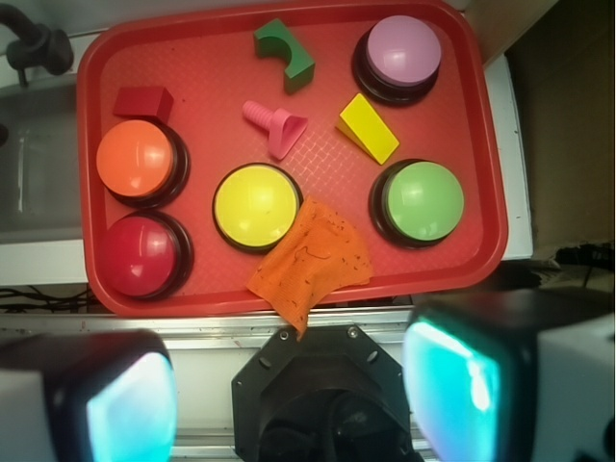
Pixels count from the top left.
Query: What depth does the camera see the tray at pixel column 92, row 172 at, in meters?
Result: About 0.301 m.
Query: Estimate how far point column 318, row 135 lies from point column 443, row 252 in the physical scene. Report lengths in meters.
Result: About 0.169 m.
Query: Does this frame include the bolt? Write 1 for yes and 0 for no.
Result: 1
Query: What's the spatial distance between point column 497, row 241 and point column 403, row 295, in meters?
Result: About 0.105 m.
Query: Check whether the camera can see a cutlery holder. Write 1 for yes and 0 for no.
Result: 0
Query: Can you tell how far the yellow wedge is from the camera, in meters?
Result: About 0.299 m.
